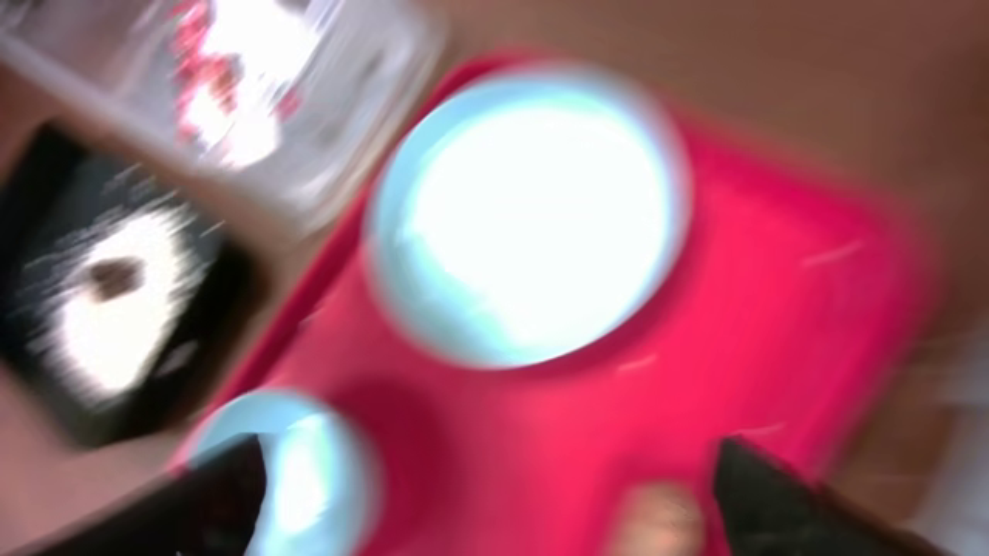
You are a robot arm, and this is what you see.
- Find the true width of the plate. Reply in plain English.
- Best guess: 0.201 m.
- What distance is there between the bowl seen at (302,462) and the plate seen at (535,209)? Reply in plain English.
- 0.218 m or so.
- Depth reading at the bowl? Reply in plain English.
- Somewhere near 0.317 m.
